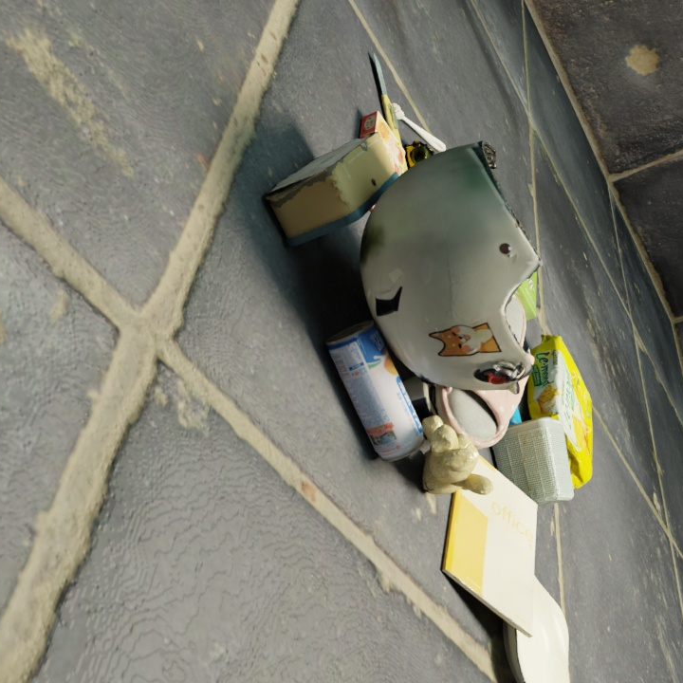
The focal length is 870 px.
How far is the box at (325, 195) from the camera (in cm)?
88.9
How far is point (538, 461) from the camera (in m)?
1.160
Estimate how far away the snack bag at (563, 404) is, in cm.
145.5
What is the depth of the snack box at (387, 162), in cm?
111.4
